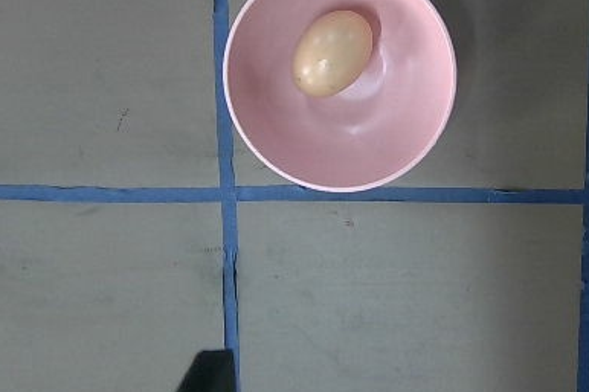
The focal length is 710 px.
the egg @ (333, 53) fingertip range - 28.3 cm
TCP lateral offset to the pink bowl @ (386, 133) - Left: 1.5 cm
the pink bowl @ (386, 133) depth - 44.3 cm
